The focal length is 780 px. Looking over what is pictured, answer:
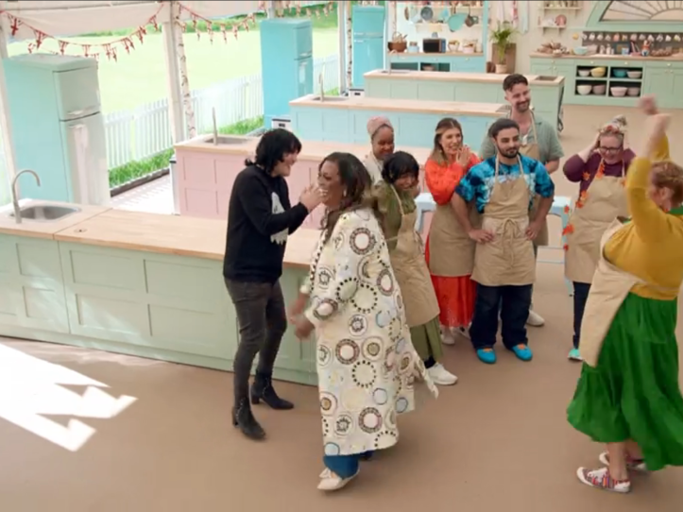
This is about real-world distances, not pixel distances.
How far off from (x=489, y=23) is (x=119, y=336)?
1264cm

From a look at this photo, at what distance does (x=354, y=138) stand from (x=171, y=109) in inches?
92.8

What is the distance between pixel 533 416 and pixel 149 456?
1.96 metres

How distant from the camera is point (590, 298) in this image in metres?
3.24

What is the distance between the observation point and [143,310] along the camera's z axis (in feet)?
15.3

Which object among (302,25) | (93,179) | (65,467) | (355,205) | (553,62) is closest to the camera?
(355,205)

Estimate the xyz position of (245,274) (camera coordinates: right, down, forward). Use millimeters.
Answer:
(-443, 85, 3621)

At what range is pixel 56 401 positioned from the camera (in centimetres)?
434

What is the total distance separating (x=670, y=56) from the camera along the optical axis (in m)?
13.7

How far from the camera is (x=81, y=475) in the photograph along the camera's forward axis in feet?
12.0

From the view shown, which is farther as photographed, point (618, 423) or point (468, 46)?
point (468, 46)

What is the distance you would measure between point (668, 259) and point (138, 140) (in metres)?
7.63

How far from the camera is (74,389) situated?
4.45 metres

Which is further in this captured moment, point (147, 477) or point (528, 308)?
point (528, 308)

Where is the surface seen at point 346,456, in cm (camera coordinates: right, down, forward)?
(2, 87, 339)

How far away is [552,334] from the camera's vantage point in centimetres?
502

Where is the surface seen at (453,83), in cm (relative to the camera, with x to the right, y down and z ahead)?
(157, -240, 1079)

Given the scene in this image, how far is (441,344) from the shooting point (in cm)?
464

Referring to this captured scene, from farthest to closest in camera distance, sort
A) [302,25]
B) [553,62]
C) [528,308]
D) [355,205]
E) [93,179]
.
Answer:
[553,62] > [302,25] > [93,179] > [528,308] > [355,205]

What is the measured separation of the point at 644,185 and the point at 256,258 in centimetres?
173

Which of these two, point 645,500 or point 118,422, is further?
point 118,422

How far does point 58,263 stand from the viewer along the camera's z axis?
15.8 ft

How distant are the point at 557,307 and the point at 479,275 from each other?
4.14ft
